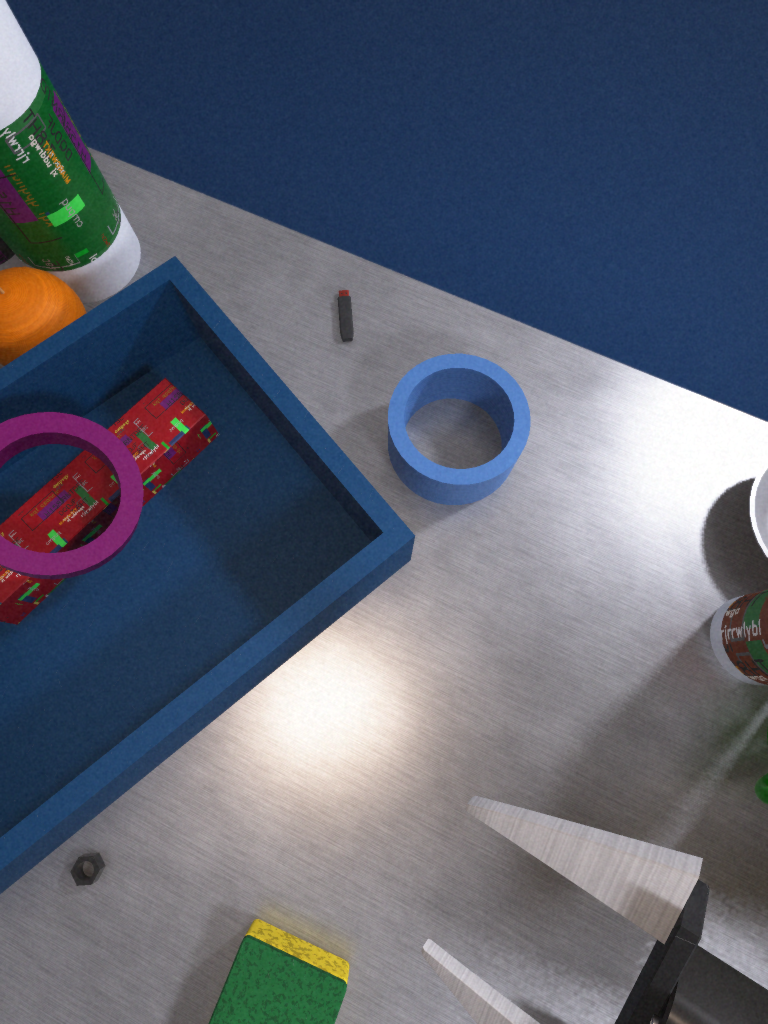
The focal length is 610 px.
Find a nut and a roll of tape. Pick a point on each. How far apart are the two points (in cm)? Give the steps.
Nut: pixel (80, 873), depth ≈ 38.5 cm
Roll of tape: pixel (101, 448), depth ≈ 39.1 cm
Difference across the image ≈ 26.8 cm
Depth difference = 39.1 - 38.5 = 0.6 cm
Straight-line distance = √(difference across the image² + depth difference²) = √(26.8² + 0.6²) = 26.8 cm
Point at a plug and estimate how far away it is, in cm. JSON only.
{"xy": [345, 316], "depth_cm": 49.2}
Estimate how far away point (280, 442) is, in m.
0.466
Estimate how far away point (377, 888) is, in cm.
38.6
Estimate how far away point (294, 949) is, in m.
0.360
